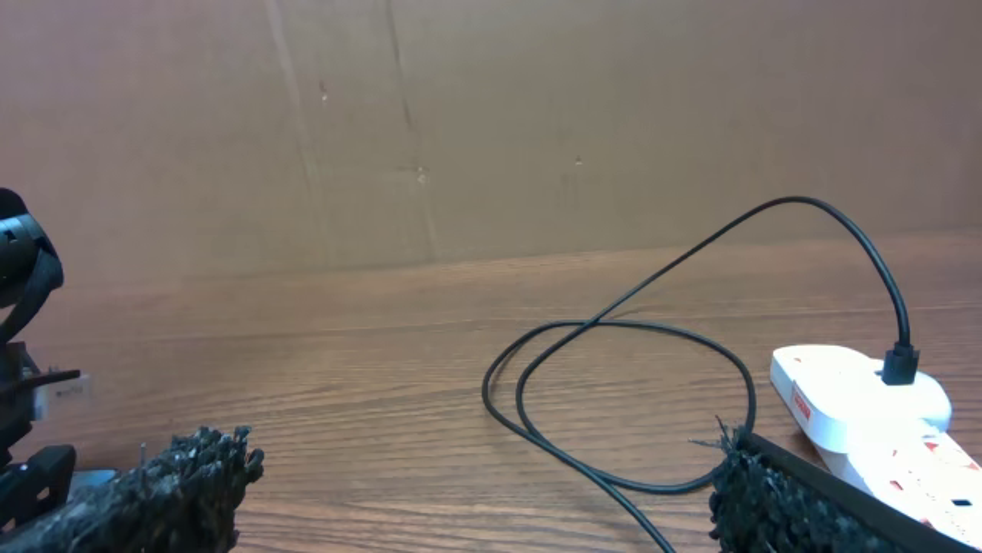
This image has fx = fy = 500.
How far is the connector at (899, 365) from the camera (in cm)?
30.0
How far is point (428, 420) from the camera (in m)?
0.378
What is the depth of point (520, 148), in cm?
56.6
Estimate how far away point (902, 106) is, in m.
0.498
